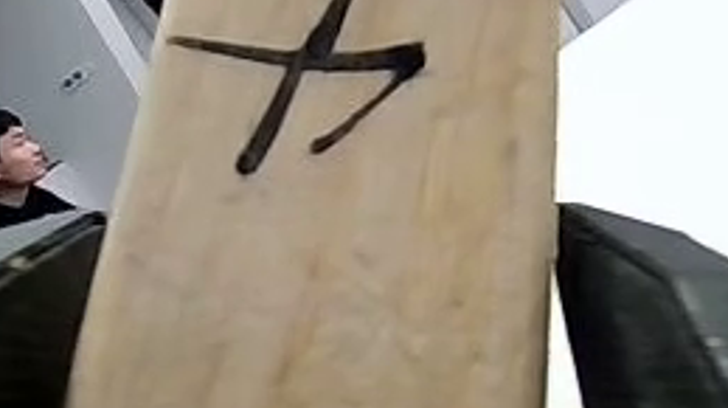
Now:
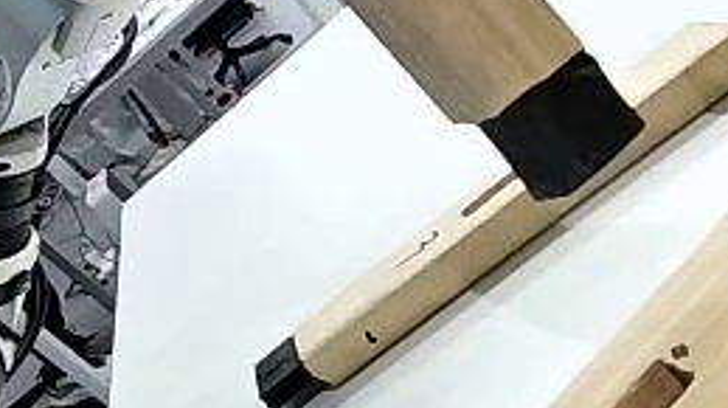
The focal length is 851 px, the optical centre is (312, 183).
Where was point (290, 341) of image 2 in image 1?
out of view
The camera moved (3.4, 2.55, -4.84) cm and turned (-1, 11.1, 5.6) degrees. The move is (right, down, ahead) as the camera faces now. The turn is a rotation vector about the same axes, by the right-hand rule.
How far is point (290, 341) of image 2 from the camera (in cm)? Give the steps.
Same point in image 1: out of view, so can't triangulate
Depth ~ 38.2 cm
